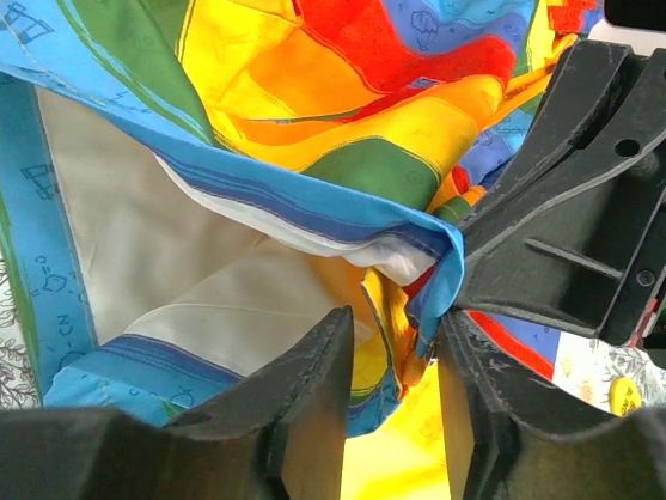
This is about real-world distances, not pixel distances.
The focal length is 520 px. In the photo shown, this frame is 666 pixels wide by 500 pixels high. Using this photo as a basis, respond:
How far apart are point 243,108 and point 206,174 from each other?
13.6cm

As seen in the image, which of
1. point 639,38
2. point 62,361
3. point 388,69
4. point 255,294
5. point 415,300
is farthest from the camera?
point 388,69

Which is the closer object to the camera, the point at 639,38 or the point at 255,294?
the point at 639,38

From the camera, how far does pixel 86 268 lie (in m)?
0.23

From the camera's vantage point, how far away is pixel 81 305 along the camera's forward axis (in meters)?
0.23

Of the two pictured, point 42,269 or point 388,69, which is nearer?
point 42,269

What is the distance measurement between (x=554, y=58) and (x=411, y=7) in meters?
0.18

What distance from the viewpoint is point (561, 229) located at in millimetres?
157

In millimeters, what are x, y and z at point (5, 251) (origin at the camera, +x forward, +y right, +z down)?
(215, -124, 1)

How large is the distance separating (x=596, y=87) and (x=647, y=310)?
0.262 ft

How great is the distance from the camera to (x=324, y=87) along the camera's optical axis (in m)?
0.32

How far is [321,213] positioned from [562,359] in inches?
13.45

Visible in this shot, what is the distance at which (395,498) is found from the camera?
281 millimetres

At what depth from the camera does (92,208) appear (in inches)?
9.27

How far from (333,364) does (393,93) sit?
27.6 cm

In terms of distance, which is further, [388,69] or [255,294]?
[388,69]

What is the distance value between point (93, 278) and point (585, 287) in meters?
0.20

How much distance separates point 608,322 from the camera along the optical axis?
167 mm

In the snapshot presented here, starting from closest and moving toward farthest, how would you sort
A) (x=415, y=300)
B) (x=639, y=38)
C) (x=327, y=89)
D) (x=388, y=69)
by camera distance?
(x=415, y=300)
(x=639, y=38)
(x=327, y=89)
(x=388, y=69)

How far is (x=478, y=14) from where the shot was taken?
1.267 feet

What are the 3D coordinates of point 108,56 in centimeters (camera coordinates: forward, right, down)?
(21.4, -8.7, -7.6)

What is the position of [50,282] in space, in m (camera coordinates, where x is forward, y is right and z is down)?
(0.221, -0.111, 0.013)

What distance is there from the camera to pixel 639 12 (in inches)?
7.34
